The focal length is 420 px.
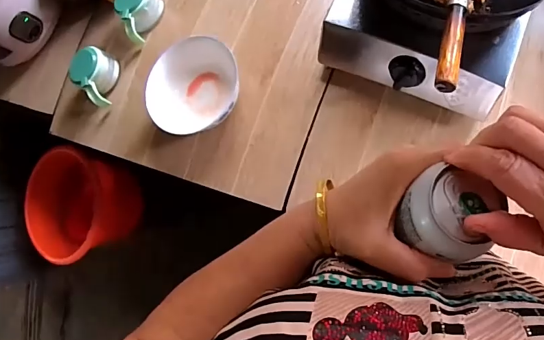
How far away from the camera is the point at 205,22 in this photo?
0.793 meters

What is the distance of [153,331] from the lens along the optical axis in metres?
0.335

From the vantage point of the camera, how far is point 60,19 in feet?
2.875

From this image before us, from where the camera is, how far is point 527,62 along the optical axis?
65.2 cm

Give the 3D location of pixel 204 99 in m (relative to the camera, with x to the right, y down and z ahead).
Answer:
(-0.131, -0.132, 0.780)

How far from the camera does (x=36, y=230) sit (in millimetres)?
1146

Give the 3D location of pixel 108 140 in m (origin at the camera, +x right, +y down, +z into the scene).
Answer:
(-0.332, -0.070, 0.803)

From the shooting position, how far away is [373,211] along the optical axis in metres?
0.271

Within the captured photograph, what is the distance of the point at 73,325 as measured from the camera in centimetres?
148.6

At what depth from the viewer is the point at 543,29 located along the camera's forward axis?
2.160ft

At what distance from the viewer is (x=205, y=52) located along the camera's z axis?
0.731 m
